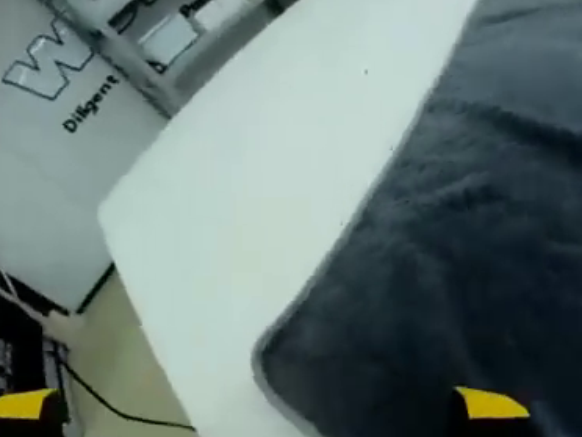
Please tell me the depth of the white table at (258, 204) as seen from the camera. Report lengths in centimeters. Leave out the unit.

40.9

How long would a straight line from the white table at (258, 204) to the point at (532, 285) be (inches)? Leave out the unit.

12.4

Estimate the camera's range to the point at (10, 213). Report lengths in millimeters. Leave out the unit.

1804

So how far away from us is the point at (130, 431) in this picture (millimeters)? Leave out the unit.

1235

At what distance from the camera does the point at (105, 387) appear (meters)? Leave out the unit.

1.513

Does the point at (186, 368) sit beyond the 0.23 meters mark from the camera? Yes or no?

Yes.

